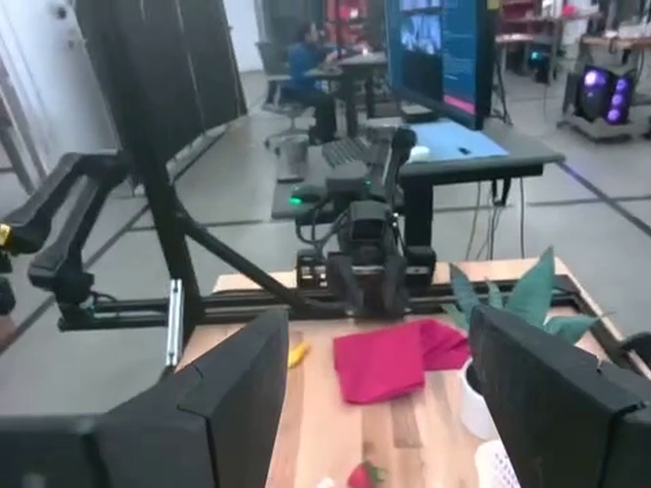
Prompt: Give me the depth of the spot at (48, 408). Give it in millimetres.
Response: 1875 mm

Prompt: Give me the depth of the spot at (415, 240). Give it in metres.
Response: 1.186 m

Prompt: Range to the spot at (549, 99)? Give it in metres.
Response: 5.200 m

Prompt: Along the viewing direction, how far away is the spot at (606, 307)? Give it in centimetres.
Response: 213.1 cm

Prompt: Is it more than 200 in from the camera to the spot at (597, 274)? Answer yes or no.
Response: No

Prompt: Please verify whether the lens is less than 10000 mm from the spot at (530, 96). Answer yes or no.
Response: Yes

